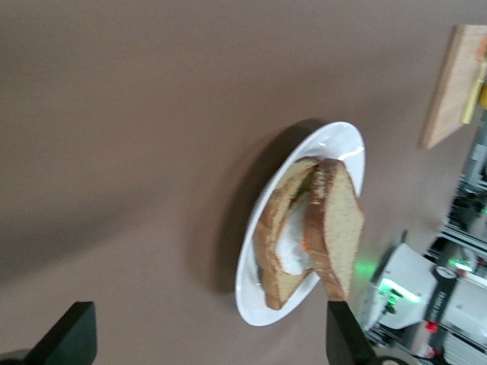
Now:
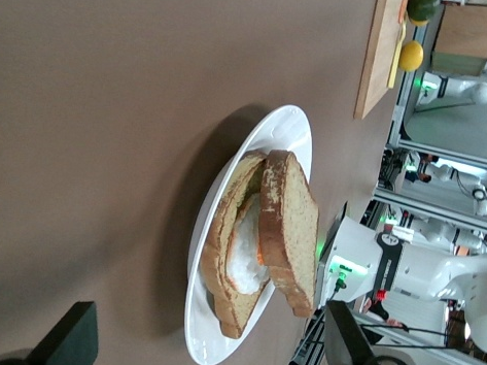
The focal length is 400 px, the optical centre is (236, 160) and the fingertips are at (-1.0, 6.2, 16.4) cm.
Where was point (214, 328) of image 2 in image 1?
[260, 298]
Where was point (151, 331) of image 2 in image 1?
[211, 284]
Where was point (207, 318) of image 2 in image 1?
[255, 287]
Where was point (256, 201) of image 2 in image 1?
[307, 197]
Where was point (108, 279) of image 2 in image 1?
[182, 232]
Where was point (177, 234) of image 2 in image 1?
[239, 211]
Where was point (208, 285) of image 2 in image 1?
[259, 260]
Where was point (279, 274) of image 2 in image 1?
[317, 258]
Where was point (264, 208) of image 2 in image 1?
[311, 201]
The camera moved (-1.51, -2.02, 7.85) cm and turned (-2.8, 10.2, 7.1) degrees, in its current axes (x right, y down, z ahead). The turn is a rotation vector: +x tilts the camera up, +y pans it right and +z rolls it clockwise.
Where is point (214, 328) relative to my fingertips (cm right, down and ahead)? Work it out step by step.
Same point in image 1: (260, 298)
Lens distortion: small
Corrected for the turn = (260, 298) rotated by (2.8, -10.2, -7.1) degrees = (204, 277)
Disparity in y = 277 − 328 = -51 px
Pixels from centre = 277 − 160 = 117 px
Depth = (focal length × move down − pixels from centre × move ahead) / disparity = (400 × (-2.02) − 117 × 7.85) / (-51) = (-808 − 918.45) / (-51) = -1726.45 / (-51) = 33.9 cm
Right of the camera = (x − centre x) × depth / focal length = (214 − 236) × 33.9 / 400 = -1.9 cm
Down from the camera = (y − centre y) × depth / focal length = (328 − 160) × 33.9 / 400 = 14.2 cm
Offset = (right, down, depth) − fingertips = (-1.9, 14.2, 33.9) − (-1.0, 6.2, 16.4) = (-0.9, 8.0, 17.5) cm
Between the fingers? no
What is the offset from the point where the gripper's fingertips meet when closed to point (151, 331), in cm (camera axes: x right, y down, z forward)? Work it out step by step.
Same point in image 1: (211, 284)
Lens distortion: small
Corrected for the turn = (211, 284) rotated by (2.8, -10.2, -7.1) degrees = (154, 272)
Disparity in y = 272 − 331 = -59 px
Pixels from centre = 272 − 160 = 112 px
Depth = (focal length × move down − pixels from centre × move ahead) / disparity = (400 × (-2.02) − 112 × 7.85) / (-59) = (-808 − 879.2) / (-59) = -1687.2 / (-59) = 28.6 cm
Right of the camera = (x − centre x) × depth / focal length = (151 − 236) × 28.6 / 400 = -6.1 cm
Down from the camera = (y − centre y) × depth / focal length = (331 − 160) × 28.6 / 400 = 12.2 cm
Offset = (right, down, depth) − fingertips = (-6.1, 12.2, 28.6) − (-1.0, 6.2, 16.4) = (-5.1, 6.0, 12.2) cm
Between the fingers? no
